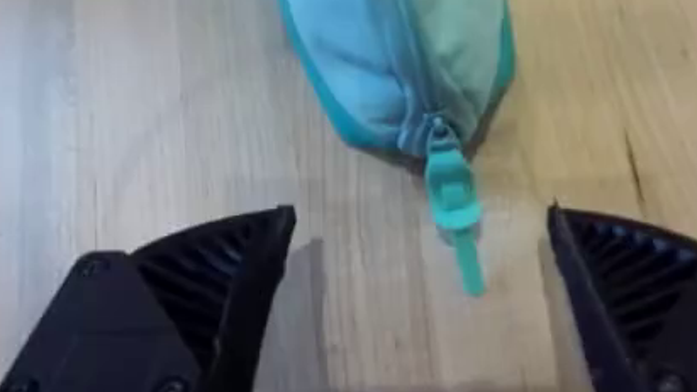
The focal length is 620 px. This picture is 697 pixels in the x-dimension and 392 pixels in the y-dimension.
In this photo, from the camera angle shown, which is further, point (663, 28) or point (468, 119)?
point (663, 28)

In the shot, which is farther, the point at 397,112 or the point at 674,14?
the point at 674,14

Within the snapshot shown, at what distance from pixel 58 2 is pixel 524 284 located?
0.237m

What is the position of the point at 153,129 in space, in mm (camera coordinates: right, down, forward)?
(-81, -28, 270)

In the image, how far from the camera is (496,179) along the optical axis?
0.248 meters

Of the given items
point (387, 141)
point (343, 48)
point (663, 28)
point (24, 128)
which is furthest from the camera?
point (24, 128)

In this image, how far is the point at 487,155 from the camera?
0.822 ft

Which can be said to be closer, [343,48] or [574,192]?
[343,48]

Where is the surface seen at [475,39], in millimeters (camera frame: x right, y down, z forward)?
(43, -53, 206)

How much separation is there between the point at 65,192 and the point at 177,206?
4.7 cm

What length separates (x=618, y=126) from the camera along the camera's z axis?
0.247 metres

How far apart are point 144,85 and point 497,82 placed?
150 mm

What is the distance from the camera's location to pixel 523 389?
22.9 centimetres

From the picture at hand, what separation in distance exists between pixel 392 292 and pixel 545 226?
6.6 cm

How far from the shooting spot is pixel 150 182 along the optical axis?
0.265 meters

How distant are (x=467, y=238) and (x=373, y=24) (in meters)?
0.094

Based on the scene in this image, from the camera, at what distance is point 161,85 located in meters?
0.274

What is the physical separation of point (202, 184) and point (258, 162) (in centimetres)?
2.4

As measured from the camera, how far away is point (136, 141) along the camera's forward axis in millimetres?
270

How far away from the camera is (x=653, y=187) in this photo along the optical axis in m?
0.240

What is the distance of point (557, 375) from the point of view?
22.9 centimetres

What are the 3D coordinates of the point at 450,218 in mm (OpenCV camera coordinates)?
(36, 8, 220)

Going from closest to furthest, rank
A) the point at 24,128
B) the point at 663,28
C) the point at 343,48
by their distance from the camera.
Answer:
1. the point at 343,48
2. the point at 663,28
3. the point at 24,128
